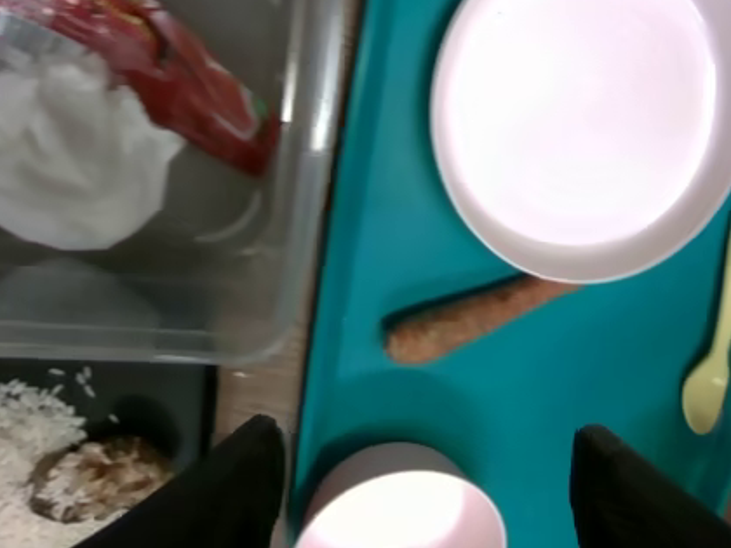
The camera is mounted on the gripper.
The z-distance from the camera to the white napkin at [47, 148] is 22.1 cm.
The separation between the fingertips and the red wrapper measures 23.2 cm.
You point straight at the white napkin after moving 15.0 cm to the left and 1.0 cm up.
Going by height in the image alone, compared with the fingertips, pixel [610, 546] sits lower.
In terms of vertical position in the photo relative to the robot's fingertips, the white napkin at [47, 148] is further up.
